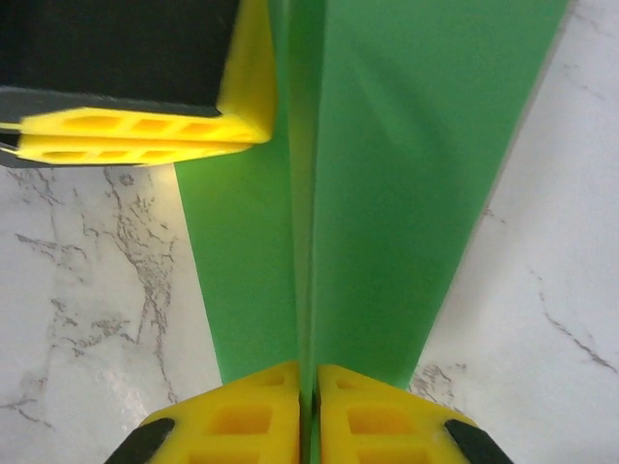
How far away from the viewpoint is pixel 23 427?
107 mm

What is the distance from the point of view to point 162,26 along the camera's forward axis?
0.068 metres

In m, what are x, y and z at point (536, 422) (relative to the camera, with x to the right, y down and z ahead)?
(0.053, 0.044, 0.089)

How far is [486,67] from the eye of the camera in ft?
0.370

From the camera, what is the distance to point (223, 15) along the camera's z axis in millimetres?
76

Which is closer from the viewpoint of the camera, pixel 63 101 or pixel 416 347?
pixel 63 101

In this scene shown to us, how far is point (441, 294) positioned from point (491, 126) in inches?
2.03

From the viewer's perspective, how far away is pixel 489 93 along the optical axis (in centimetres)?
11.2

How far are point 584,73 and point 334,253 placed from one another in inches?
3.60

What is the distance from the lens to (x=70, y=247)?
0.400 feet

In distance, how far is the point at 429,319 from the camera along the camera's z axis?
0.324 feet

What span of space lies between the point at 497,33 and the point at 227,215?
99 mm

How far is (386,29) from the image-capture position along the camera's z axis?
120mm

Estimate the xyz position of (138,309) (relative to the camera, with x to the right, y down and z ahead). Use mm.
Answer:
(-50, 22, 112)

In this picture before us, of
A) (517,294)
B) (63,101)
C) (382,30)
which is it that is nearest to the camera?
(63,101)

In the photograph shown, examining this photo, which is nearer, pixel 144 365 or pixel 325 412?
pixel 325 412

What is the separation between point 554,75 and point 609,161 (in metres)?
0.031

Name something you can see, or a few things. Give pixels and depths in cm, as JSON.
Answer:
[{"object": "marble table", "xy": [87, 319], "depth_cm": 11.4}]
